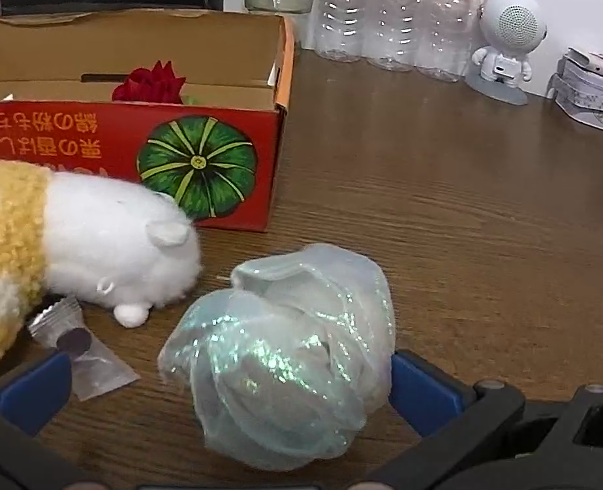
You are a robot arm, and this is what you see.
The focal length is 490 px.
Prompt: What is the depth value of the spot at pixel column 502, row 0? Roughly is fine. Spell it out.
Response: Forty-seven centimetres.

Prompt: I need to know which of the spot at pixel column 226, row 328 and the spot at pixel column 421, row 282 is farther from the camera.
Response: The spot at pixel column 421, row 282.

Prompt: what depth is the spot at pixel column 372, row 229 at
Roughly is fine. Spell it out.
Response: Twenty-eight centimetres.

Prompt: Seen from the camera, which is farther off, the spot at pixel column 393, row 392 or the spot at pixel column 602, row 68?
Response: The spot at pixel column 602, row 68.

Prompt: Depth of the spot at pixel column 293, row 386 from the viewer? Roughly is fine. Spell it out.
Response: Eleven centimetres.

